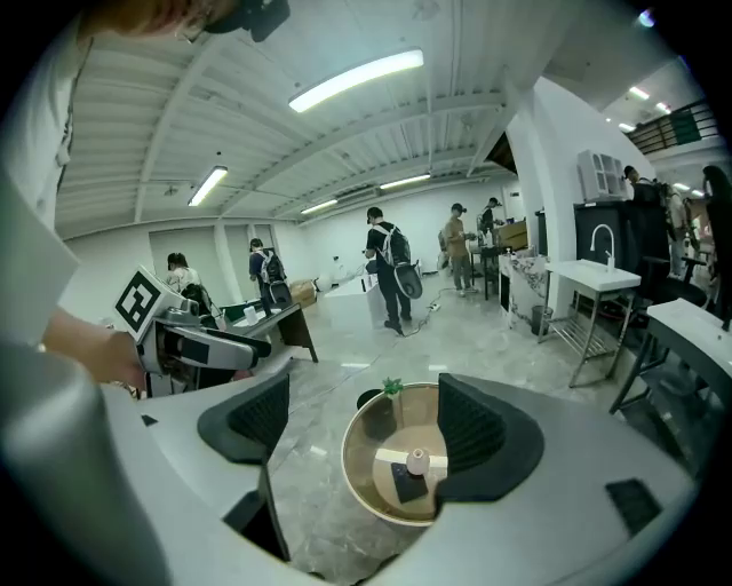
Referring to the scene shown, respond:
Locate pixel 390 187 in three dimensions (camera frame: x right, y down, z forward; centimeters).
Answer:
(89.6, -310.7, 468.0)

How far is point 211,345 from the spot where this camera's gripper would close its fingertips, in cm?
13.7

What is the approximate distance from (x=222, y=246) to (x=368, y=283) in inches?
151.20

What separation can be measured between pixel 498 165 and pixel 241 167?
564.9 cm

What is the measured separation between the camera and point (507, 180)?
3538 millimetres

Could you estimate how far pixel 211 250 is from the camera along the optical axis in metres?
3.423

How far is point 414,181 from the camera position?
4389mm

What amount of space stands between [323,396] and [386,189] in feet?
17.564

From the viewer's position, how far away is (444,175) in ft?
13.493

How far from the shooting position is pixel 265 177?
2596 mm

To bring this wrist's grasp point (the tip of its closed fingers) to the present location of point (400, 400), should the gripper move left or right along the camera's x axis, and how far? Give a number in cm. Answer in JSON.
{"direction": "right", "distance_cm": 21.4}

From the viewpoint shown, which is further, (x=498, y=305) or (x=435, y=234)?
(x=435, y=234)

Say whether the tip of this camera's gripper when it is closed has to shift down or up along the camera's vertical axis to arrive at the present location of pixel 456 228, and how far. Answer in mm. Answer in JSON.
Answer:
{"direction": "up", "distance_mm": 1200}

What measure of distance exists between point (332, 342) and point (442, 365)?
1.468 metres

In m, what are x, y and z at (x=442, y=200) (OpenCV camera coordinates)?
(2.398, -2.658, 4.487)

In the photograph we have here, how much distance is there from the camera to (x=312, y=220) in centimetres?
554.6

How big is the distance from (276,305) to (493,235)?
3.468 meters

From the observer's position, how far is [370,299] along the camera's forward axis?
2430mm

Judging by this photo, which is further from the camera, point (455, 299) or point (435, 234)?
point (435, 234)

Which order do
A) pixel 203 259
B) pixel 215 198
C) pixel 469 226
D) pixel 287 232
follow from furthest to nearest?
pixel 287 232 > pixel 469 226 > pixel 203 259 > pixel 215 198

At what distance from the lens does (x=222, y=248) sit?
3.602 metres

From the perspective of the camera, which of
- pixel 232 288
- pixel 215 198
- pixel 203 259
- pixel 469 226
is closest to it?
pixel 215 198

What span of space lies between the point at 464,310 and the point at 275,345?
2.696m

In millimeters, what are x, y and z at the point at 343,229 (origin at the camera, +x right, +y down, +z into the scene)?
(-575, -2092, 5671)

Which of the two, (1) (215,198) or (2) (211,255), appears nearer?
(1) (215,198)

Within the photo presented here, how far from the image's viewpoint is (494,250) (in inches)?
90.59

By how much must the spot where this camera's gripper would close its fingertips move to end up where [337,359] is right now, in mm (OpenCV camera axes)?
(-257, 752, 1824)
